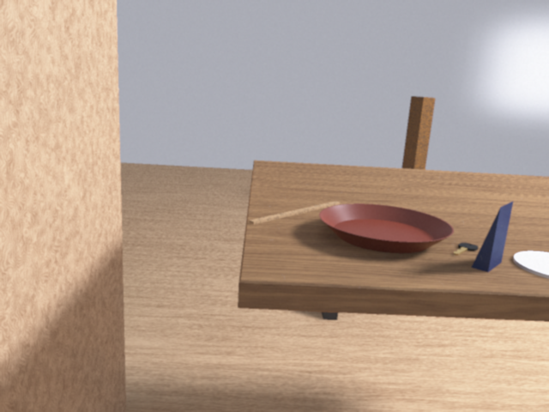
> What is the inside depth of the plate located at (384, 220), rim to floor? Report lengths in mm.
18
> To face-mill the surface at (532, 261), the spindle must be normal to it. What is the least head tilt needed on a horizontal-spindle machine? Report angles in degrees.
90
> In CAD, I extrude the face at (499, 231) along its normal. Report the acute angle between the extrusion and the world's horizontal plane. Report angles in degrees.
1
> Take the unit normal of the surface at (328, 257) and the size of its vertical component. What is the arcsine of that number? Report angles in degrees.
90
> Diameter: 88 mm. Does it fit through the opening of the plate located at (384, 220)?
Yes
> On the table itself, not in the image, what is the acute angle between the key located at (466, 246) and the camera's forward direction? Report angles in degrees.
42
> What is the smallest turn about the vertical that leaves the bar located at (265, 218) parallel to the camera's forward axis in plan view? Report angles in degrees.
43
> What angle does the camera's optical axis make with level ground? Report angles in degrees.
15
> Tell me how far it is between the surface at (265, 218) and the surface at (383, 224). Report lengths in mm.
164
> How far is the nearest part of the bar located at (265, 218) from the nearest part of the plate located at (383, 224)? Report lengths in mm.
58
